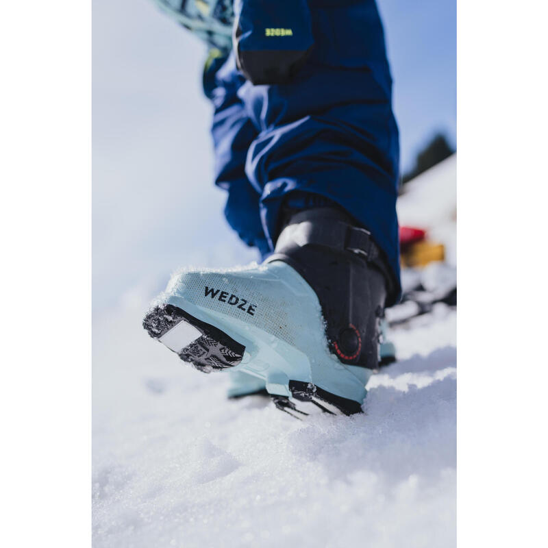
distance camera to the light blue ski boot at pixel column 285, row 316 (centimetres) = 84.9
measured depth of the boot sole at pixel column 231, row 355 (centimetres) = 81.3
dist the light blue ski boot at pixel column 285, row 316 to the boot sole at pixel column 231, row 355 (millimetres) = 86
